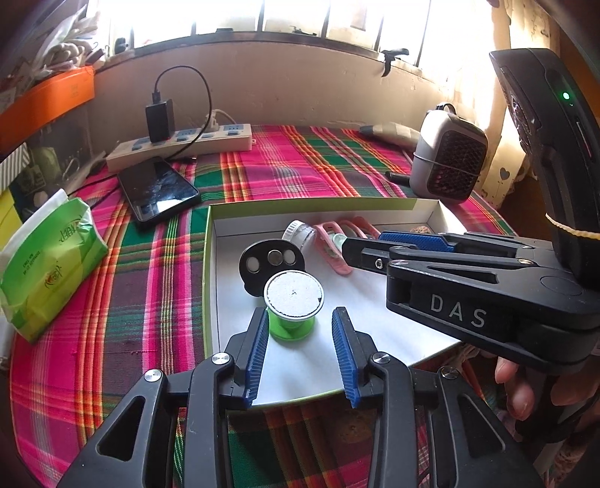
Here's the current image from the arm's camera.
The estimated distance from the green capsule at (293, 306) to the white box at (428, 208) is 0.20 metres.
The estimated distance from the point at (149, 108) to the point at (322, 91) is 0.36 metres.
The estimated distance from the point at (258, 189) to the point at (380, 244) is 0.17 metres.
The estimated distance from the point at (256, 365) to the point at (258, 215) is 0.13 metres.
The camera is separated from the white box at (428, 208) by 0.23 metres.
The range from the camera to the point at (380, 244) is 0.12 metres.
